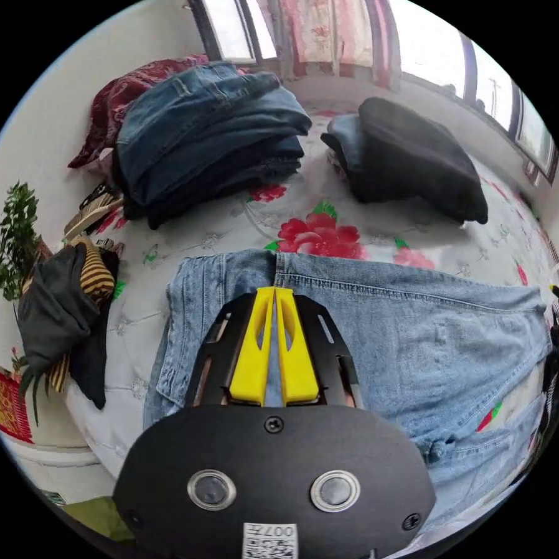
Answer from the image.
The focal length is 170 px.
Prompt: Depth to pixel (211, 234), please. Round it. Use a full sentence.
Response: The z-distance from the camera to pixel (211, 234) is 33 centimetres.

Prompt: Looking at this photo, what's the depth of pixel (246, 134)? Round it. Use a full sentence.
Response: By my estimate, pixel (246, 134) is 25 centimetres from the camera.

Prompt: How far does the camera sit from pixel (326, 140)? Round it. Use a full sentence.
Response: From the lens, pixel (326, 140) is about 34 centimetres away.

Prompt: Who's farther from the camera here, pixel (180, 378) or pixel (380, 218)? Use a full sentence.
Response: Between pixel (180, 378) and pixel (380, 218), the one lying at greater depth is pixel (380, 218).

